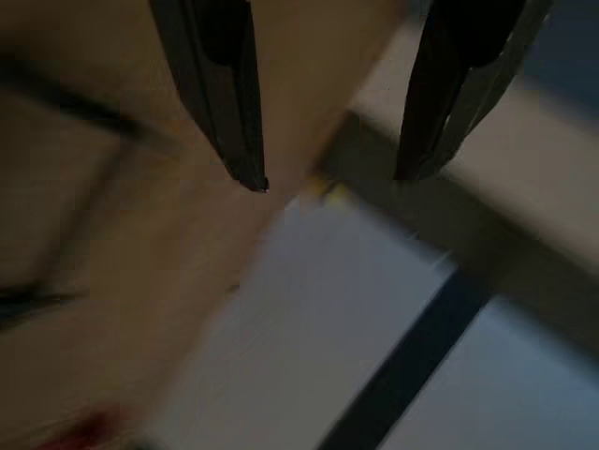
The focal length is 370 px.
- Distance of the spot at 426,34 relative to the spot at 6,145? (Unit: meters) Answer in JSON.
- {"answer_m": 0.125}
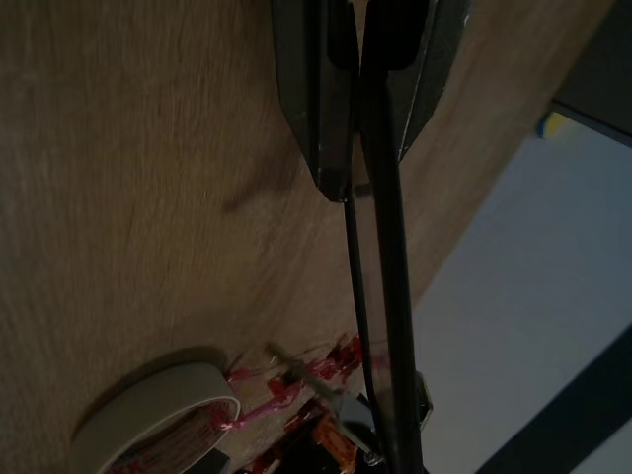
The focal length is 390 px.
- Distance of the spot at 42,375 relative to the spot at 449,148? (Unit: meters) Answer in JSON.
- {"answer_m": 0.257}
